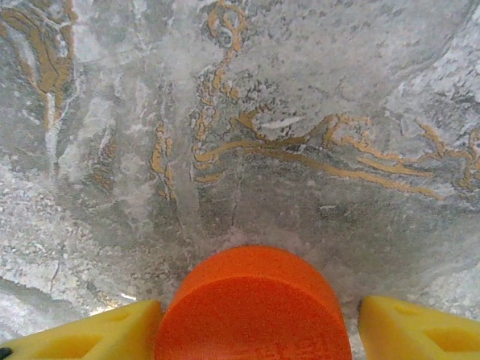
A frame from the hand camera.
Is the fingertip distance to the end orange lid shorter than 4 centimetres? yes
